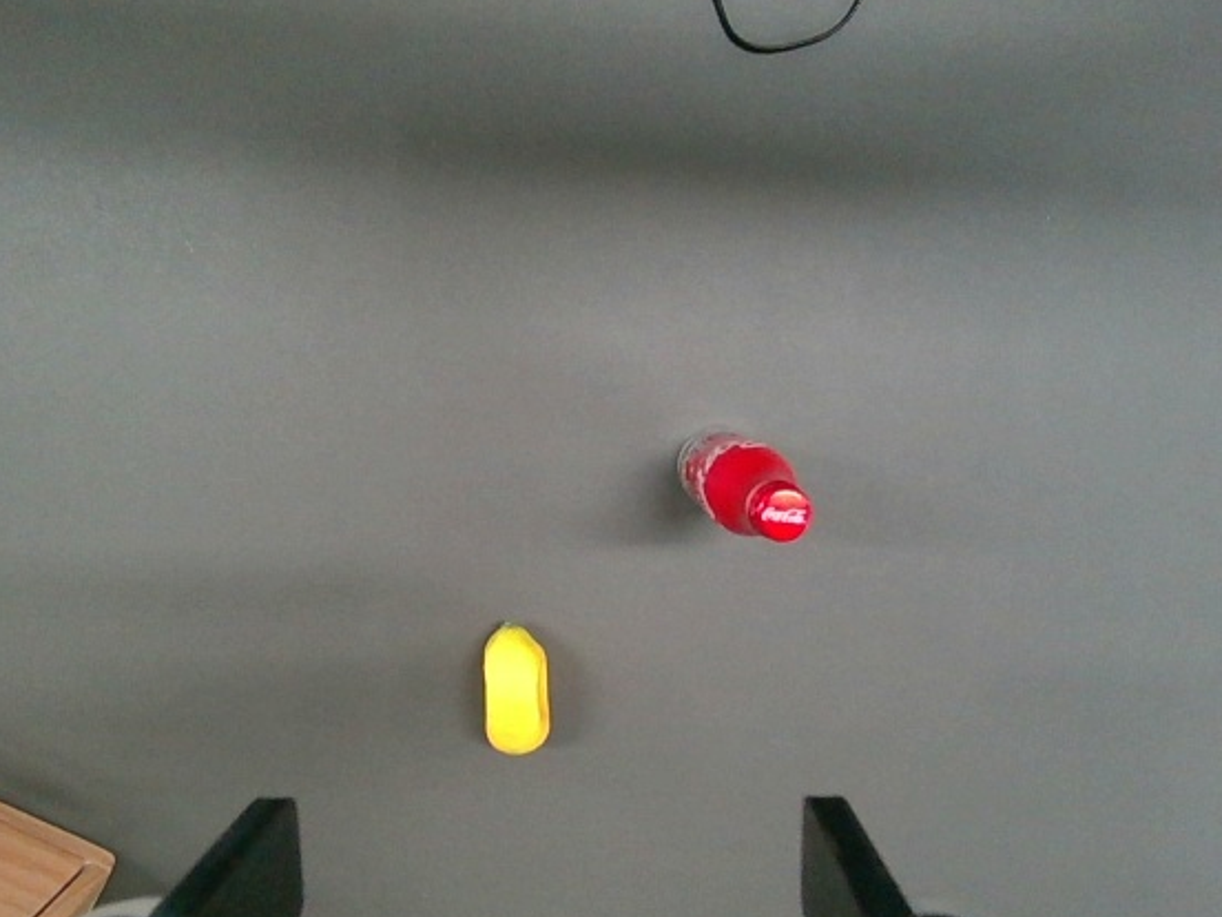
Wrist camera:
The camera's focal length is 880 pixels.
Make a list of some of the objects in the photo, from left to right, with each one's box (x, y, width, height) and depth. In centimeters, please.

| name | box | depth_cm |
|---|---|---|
| yellow block | [483, 622, 68, 133] | 56.6 |
| red soda bottle | [680, 430, 132, 113] | 46.0 |

